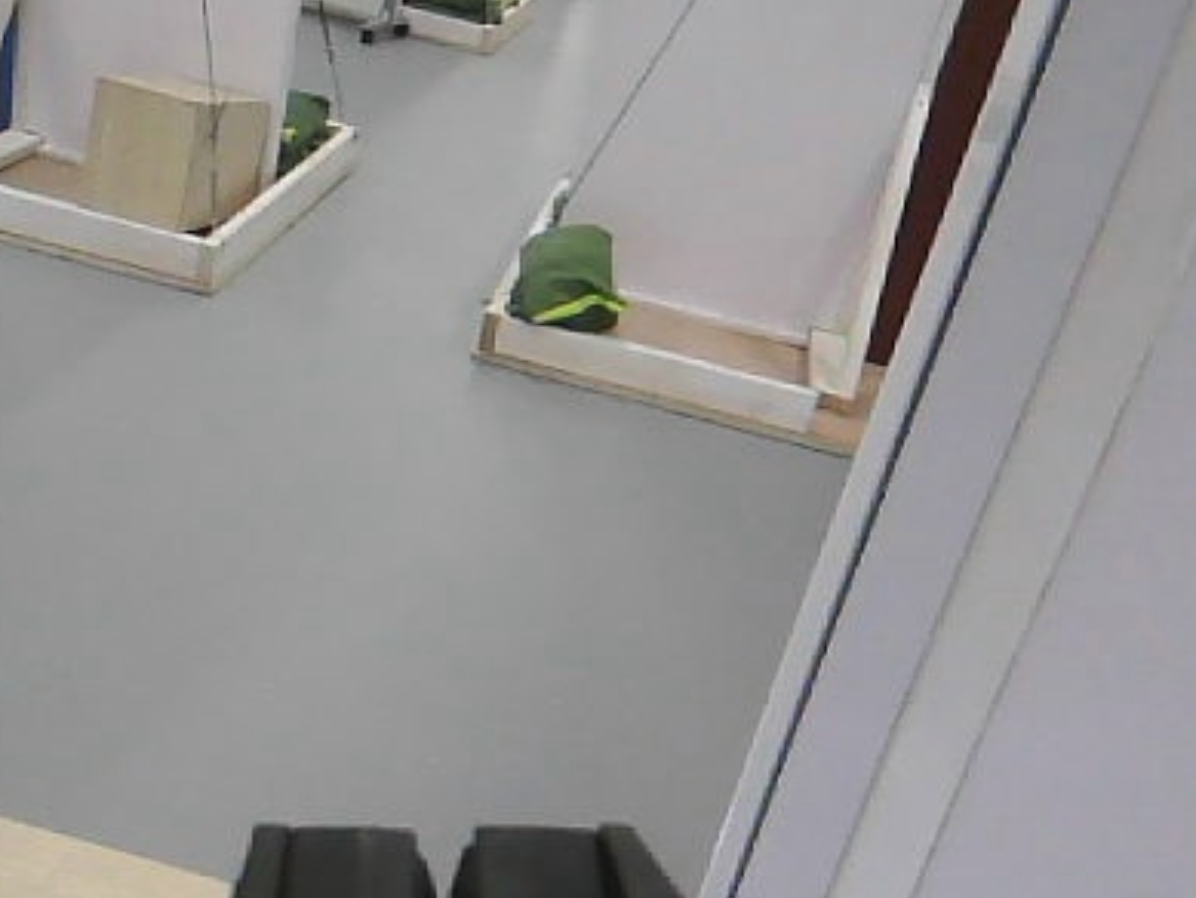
Determine whether the tan box located at (155, 158) is narrower than 0.4 m.
yes
What's the camera depth reading for the tan box located at (155, 158)?
2.88 m
